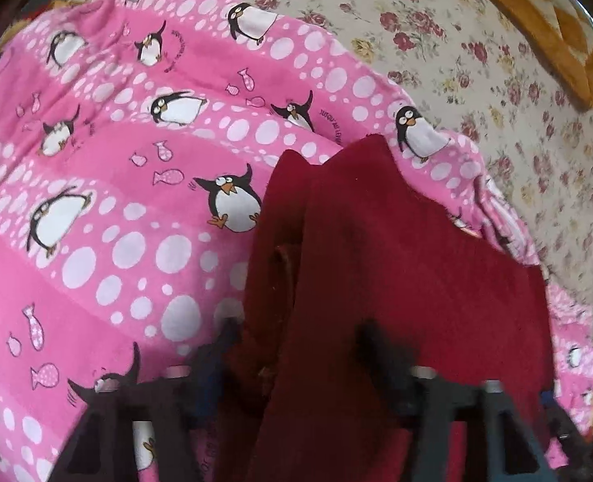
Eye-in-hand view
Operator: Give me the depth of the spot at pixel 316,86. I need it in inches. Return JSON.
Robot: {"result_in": 7.5}
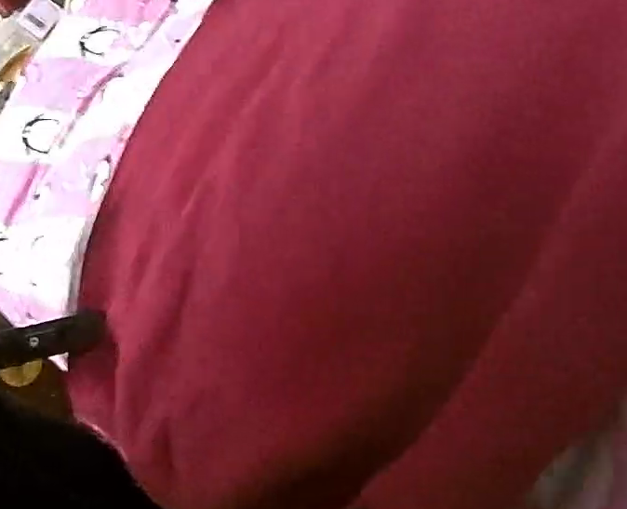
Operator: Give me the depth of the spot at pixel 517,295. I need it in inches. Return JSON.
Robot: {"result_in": 4.5}
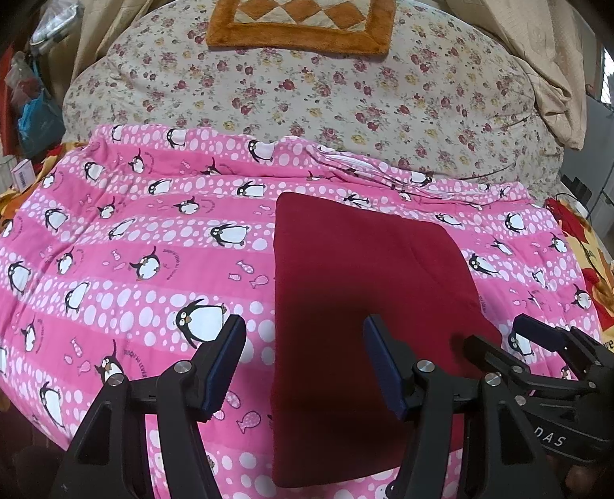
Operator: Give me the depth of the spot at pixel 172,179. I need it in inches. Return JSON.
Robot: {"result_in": 16.5}
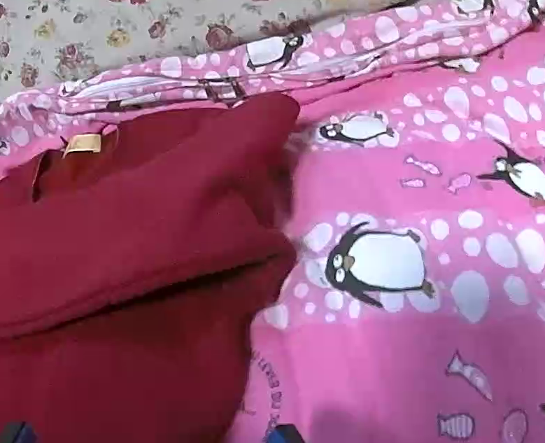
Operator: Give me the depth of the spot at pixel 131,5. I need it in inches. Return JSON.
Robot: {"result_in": 14.4}
